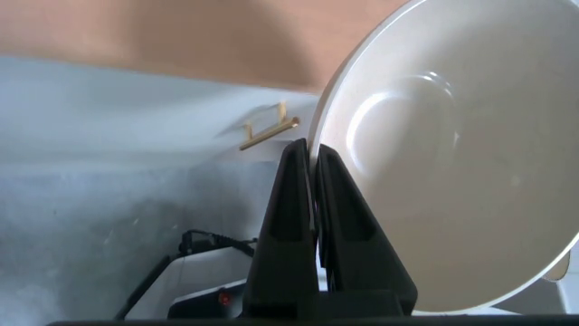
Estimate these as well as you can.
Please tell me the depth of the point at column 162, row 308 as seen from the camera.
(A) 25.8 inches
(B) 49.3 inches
A

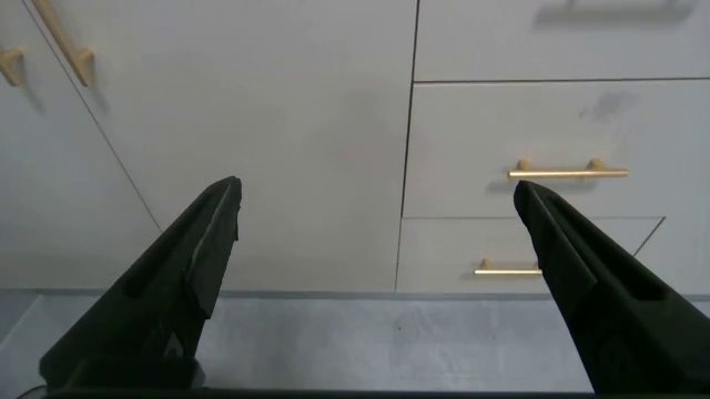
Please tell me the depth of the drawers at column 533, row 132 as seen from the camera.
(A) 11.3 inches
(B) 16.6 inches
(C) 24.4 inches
B

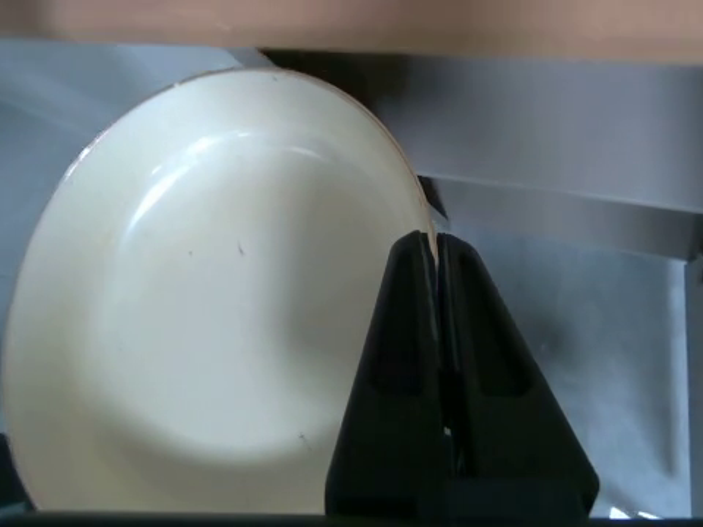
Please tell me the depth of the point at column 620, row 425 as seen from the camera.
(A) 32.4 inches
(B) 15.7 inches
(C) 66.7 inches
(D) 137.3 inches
A

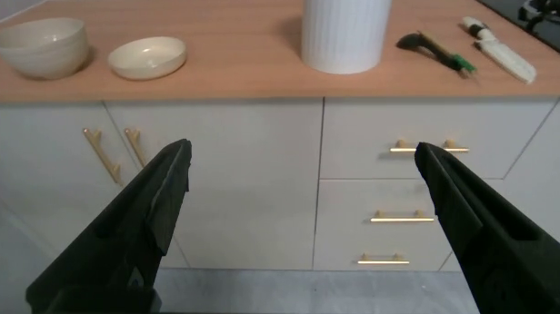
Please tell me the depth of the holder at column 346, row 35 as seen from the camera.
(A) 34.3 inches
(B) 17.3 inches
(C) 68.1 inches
B

